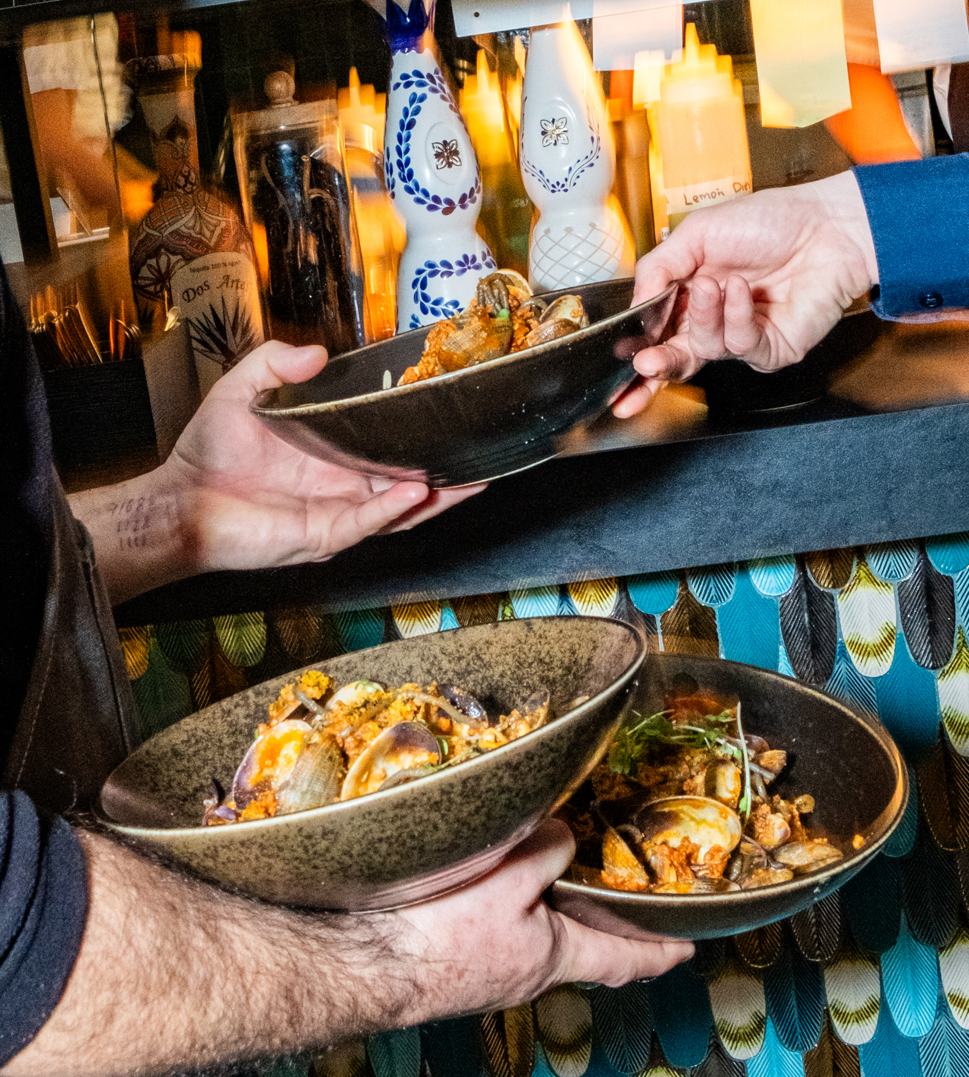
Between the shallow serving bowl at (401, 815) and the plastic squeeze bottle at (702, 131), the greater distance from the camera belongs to the plastic squeeze bottle.
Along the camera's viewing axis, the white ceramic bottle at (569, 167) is 119.8 centimeters out.
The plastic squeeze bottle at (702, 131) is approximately 6.8 centimeters in width.
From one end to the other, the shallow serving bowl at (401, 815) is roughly 26.1 centimeters.
